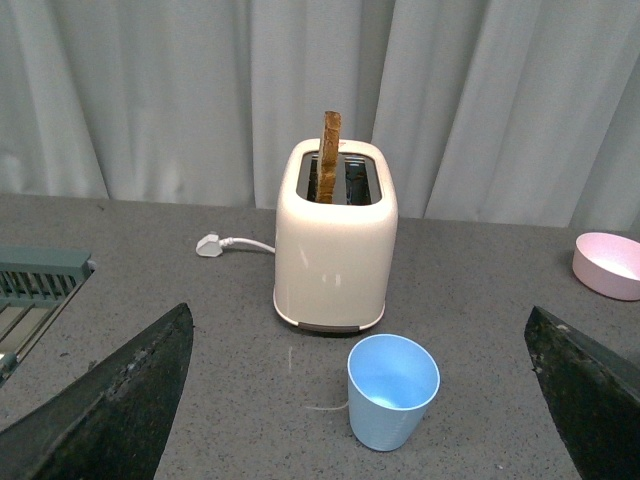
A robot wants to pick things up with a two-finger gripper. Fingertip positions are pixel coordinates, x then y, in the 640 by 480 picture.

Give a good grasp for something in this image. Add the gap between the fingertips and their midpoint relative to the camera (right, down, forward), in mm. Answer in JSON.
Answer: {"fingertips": [[339, 375], [439, 405]], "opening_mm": 90, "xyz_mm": [61, 128, 354]}

